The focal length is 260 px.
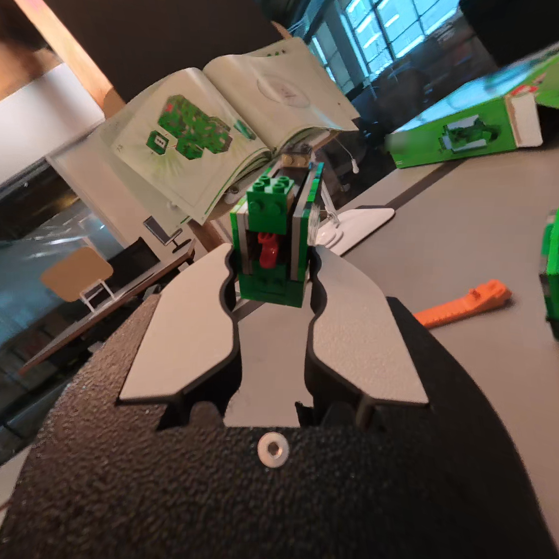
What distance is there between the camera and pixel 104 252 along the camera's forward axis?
11.691ft

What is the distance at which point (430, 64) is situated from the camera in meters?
3.038

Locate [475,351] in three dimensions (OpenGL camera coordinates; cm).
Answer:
(12.7, -4.6, -17.9)

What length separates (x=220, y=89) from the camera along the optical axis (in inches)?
14.92

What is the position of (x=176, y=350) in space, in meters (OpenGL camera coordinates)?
(-0.028, -0.019, -0.073)

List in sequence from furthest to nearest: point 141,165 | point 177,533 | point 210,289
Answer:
point 141,165
point 210,289
point 177,533

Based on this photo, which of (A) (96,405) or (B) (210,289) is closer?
(A) (96,405)

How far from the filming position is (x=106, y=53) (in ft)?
1.137

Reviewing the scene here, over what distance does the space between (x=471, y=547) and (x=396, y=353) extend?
38 mm

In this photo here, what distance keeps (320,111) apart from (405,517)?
458 mm

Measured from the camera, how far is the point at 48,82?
279.4 cm

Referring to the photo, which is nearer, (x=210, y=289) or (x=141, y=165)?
(x=210, y=289)

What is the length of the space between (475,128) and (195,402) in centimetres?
51.6

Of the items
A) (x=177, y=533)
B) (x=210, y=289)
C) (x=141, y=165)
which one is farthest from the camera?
(x=141, y=165)

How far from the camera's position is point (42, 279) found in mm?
1517

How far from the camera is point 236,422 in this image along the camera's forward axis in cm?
24.6

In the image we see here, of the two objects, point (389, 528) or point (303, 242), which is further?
point (303, 242)

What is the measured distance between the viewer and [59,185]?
3.221 metres

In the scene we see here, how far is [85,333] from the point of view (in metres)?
1.693

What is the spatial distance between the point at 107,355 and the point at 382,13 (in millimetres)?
6375

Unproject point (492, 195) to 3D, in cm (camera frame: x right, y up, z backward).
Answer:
(24.6, 9.9, -31.0)

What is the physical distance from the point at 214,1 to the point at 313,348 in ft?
1.893
